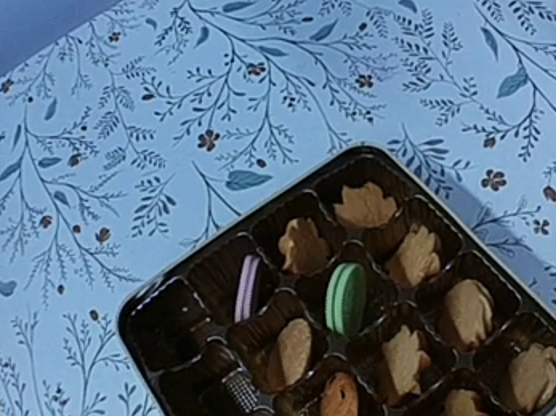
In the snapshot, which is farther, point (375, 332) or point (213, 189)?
point (213, 189)

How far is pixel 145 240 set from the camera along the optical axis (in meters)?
0.372

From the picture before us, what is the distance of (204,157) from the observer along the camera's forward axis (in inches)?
15.65

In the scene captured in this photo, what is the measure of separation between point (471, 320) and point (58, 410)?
0.259m

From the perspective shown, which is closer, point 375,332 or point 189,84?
point 375,332

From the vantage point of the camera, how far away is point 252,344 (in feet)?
0.915

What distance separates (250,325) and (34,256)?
19.9cm

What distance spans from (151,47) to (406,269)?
0.320 meters

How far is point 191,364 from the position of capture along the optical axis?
27.3 cm

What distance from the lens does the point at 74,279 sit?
36.8 centimetres

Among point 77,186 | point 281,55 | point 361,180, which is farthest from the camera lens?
point 281,55

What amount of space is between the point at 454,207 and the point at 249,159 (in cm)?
14.7

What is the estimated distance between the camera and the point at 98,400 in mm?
320

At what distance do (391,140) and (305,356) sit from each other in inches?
6.80

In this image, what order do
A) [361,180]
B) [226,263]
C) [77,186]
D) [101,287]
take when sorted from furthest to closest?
[77,186] > [101,287] > [361,180] > [226,263]

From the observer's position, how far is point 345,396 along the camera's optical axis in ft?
0.832

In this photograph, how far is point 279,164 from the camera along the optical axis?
0.381 meters

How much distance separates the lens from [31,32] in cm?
56.1

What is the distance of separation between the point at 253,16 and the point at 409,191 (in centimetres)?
25.8

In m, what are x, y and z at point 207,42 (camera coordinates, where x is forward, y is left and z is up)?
(0.463, 0.065, 0.144)

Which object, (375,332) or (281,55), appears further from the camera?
(281,55)

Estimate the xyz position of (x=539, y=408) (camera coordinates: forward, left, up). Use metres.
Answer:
(0.223, -0.118, -0.097)

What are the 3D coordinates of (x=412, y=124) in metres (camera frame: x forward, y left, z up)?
(0.376, -0.095, 0.060)
